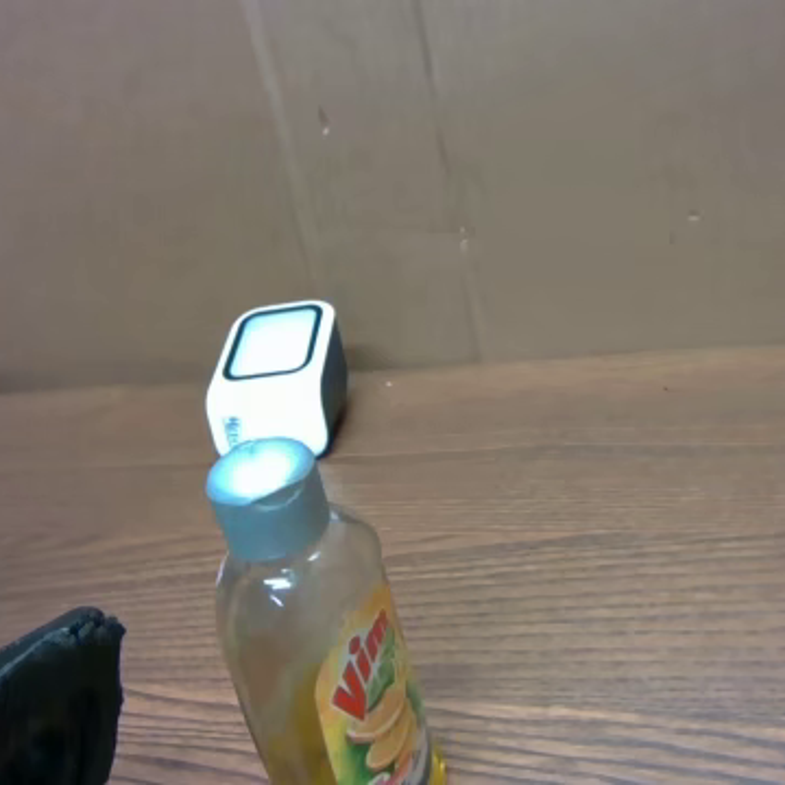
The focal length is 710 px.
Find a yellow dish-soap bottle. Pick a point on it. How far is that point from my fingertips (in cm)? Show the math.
Where the fingertips would meet: at (487, 649), depth ≈ 9.5 cm
Yellow dish-soap bottle: at (308, 618), depth ≈ 21.2 cm
Ahead = object depth - fingertip depth = 21.2 - 9.5 = 11.7 cm
Right of the fingertips ≈ -5.4 cm
Down from the fingertips ≈ 3.4 cm
Distance = √(ahead² + right² + down²) = √(11.7² + (-5.4)² + 3.4²) = 13.3 cm
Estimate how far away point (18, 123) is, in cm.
65.0
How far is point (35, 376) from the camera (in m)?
0.799
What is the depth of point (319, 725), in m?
0.219
